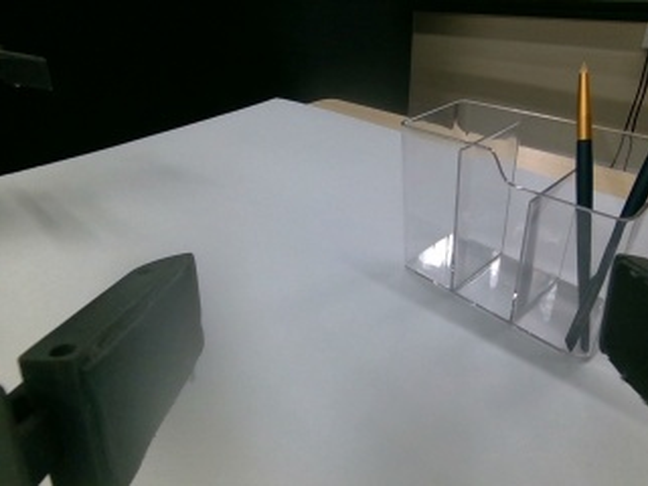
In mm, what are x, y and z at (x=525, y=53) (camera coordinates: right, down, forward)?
(664, -625, 1390)

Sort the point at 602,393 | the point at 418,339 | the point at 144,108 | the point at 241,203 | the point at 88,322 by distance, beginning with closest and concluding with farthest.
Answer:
1. the point at 88,322
2. the point at 602,393
3. the point at 418,339
4. the point at 241,203
5. the point at 144,108

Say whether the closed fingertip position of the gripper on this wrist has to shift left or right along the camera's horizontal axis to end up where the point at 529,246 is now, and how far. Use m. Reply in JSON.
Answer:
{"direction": "right", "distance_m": 0.084}

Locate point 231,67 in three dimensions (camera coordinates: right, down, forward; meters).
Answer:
(-0.200, -0.384, 0.980)

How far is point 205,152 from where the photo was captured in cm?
51.5

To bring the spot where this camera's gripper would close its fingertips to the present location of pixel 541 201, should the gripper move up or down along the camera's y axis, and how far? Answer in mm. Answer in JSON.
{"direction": "up", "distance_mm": 27}

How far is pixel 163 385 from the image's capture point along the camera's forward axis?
77 mm

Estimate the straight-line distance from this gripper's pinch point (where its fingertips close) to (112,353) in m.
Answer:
0.068

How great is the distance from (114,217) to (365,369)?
28.1 centimetres

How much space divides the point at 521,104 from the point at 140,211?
1440 mm

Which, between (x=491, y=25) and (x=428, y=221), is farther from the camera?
(x=491, y=25)

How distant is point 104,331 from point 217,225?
31.8cm

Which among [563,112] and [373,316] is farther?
[563,112]

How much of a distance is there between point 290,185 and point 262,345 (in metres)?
0.206

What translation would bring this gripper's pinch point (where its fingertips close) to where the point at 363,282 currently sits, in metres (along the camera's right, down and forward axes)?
(0.008, 0.018, 0.182)

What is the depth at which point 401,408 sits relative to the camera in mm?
210

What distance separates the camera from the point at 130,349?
68 millimetres

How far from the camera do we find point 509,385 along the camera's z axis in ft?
0.697

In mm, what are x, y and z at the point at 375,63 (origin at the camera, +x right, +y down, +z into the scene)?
(152, -521, 1266)

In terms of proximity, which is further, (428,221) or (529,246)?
(428,221)

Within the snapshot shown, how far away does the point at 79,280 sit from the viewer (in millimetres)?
328

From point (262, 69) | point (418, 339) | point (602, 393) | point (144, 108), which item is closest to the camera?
point (602, 393)

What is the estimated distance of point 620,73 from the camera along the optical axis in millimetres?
1208

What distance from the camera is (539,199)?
0.635 feet

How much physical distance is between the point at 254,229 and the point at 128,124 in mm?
656

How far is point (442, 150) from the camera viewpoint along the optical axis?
0.230m

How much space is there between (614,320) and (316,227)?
0.284 metres
